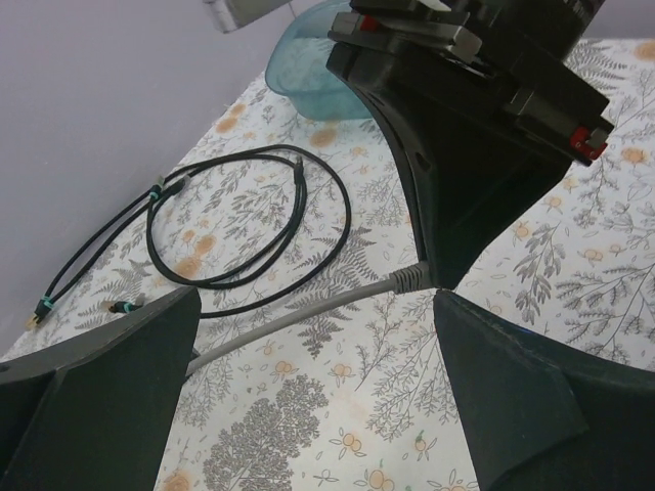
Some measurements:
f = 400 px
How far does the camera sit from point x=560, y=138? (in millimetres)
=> 148 mm
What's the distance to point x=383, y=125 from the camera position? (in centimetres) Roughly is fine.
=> 17 cm
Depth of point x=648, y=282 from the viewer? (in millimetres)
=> 325 mm
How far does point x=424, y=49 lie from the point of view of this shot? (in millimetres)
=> 124 mm
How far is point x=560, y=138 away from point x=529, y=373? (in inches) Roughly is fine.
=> 4 in
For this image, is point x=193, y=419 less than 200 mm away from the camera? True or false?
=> false
